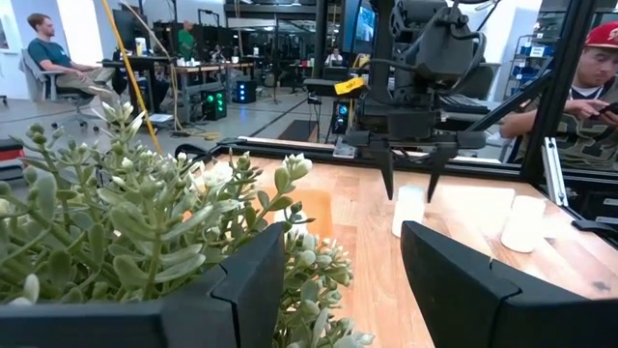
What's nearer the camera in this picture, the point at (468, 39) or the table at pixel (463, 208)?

point at (468, 39)

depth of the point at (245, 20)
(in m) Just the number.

4.60

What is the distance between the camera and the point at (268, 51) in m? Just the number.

4.76

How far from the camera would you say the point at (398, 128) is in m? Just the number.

0.41

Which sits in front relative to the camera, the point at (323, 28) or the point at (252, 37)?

point at (323, 28)

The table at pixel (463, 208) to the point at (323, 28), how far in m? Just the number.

1.02

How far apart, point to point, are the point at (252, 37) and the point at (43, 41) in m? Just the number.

2.49

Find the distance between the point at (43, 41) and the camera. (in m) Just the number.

3.36

